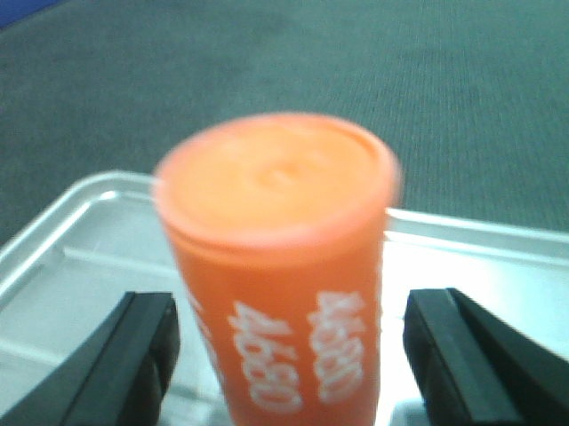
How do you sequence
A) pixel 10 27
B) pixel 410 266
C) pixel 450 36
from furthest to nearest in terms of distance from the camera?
pixel 10 27 → pixel 450 36 → pixel 410 266

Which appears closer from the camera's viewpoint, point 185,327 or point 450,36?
point 185,327

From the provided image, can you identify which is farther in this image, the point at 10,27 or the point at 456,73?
the point at 10,27

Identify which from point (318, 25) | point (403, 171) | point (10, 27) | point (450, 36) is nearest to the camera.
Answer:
point (403, 171)

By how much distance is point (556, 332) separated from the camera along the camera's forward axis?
146 millimetres

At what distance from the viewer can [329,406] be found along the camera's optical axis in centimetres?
9.7

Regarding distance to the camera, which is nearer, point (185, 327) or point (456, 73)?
point (185, 327)

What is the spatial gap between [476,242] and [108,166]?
0.605 feet

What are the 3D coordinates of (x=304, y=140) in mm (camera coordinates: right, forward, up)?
(4, 94, 12)

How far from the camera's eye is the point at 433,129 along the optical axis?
25.2cm

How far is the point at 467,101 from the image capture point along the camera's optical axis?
27.6 cm

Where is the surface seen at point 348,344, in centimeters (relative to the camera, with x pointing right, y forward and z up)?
(1.3, 8.9, -3.0)

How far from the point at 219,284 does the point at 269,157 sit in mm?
28

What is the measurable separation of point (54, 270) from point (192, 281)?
122 millimetres

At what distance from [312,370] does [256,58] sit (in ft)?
0.983

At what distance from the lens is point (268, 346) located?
8.3 centimetres

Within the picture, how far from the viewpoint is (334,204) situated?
0.258 feet

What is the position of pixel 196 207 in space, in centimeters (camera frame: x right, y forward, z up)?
(-1.6, 7.8, -0.2)

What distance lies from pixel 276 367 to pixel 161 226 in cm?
12.1

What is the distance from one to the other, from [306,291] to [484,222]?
14.2 centimetres

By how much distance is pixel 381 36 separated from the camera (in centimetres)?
37.3

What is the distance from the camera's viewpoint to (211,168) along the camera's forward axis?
8.7cm

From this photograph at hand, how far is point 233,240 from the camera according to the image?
0.240 ft
